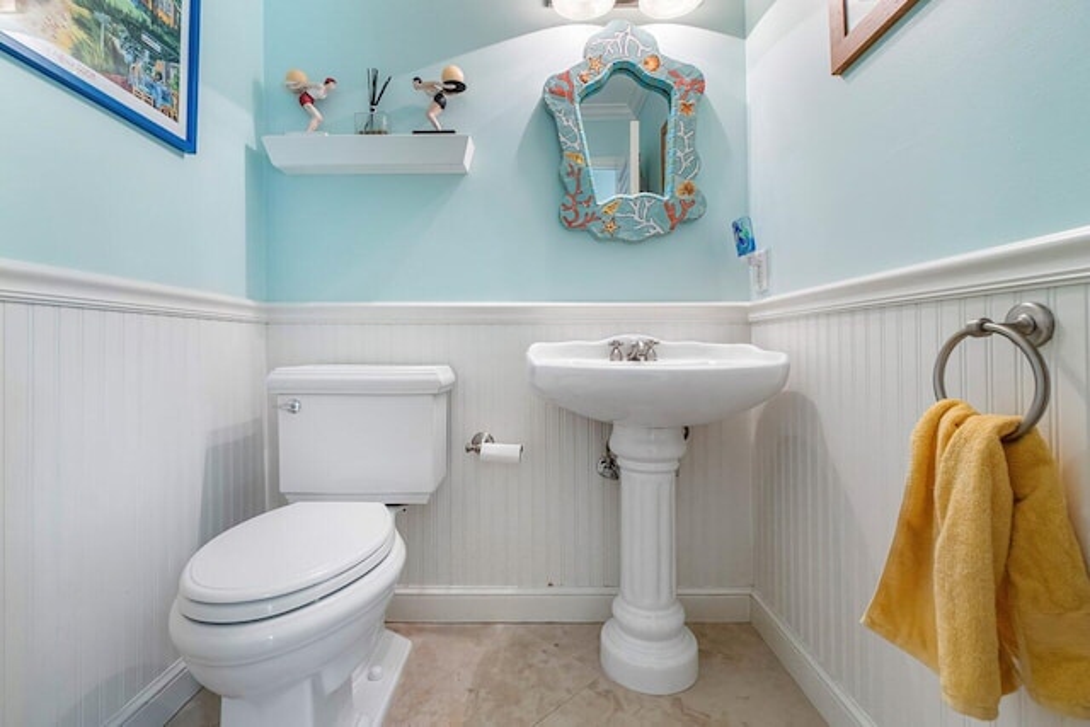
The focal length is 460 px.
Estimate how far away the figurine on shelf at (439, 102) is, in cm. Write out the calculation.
Edge pixels: (417, 76), (441, 132)
Real size ≈ 17.9 cm
Apparent size = √((441 − 417)² + (132 − 76)²) = 61 px
Distance = focal length × real size / apparent size = 460 × 17.9 / 61 = 135.0 cm
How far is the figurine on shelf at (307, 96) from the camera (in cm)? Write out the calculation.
Edge pixels: (306, 75), (306, 129)
Real size ≈ 16.2 cm
Apparent size = 129 − 75 = 54 px
Distance = focal length × real size / apparent size = 460 × 16.2 / 54 = 138.0 cm
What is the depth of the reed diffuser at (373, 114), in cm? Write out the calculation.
Edge pixels: (376, 68), (371, 134)
Real size ≈ 19.9 cm
Apparent size = √((376 − 371)² + (134 − 68)²) = 66 px
Distance = focal length × real size / apparent size = 460 × 19.9 / 66 = 138.7 cm
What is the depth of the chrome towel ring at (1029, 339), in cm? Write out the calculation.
Edge pixels: (1014, 305), (1014, 441)
Real size ≈ 17.4 cm
Apparent size = 441 − 305 = 136 px
Distance = focal length × real size / apparent size = 460 × 17.4 / 136 = 58.9 cm
